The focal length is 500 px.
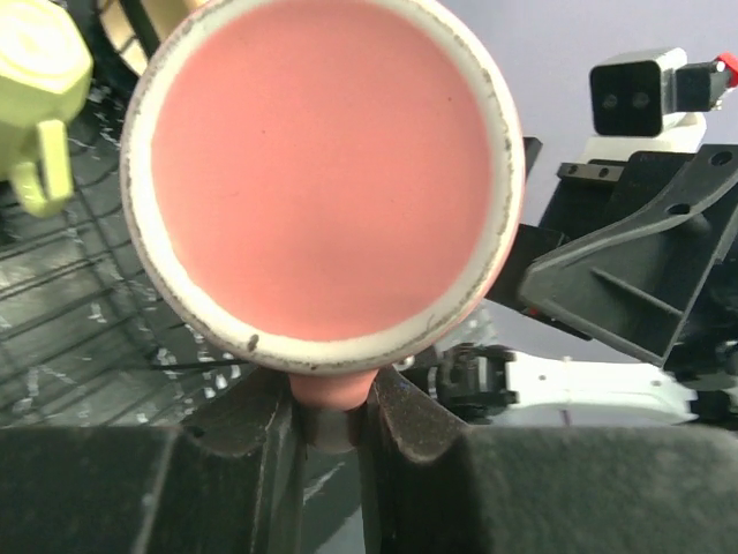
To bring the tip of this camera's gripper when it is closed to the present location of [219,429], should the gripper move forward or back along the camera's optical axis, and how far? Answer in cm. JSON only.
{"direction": "back", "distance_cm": 7.4}

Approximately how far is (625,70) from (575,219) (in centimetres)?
7.9

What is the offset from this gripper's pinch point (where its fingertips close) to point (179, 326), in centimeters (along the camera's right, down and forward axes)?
(-15.5, 2.4, 27.9)

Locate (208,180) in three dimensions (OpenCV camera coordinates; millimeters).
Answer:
(-23, -14, 69)

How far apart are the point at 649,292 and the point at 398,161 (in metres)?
0.191

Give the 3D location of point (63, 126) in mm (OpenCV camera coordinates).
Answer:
(-181, -89, 284)

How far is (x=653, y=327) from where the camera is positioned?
21.8cm

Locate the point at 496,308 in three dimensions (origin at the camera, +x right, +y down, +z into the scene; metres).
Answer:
(0.220, 0.055, 0.879)

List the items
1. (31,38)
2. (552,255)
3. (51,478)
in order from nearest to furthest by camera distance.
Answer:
(51,478), (552,255), (31,38)

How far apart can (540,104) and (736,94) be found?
9.05 inches

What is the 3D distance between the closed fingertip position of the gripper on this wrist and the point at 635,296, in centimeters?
13.9

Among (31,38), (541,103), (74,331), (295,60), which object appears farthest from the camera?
(541,103)

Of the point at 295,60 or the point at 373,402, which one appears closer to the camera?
the point at 295,60

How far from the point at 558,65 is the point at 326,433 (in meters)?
0.753

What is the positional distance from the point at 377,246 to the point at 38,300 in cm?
36.8

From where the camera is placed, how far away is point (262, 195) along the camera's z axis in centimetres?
6.9

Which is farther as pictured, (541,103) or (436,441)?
(541,103)

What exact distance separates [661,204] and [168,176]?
0.215 m

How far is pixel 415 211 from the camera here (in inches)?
2.72

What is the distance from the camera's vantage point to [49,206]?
31.5cm

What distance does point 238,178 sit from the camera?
0.226 ft

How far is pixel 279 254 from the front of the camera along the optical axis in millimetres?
71

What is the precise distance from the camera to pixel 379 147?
0.221ft

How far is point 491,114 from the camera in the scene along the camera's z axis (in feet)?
0.221

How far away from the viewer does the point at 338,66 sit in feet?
0.215

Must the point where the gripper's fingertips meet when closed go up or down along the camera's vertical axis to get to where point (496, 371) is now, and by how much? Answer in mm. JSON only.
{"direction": "down", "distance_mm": 83}
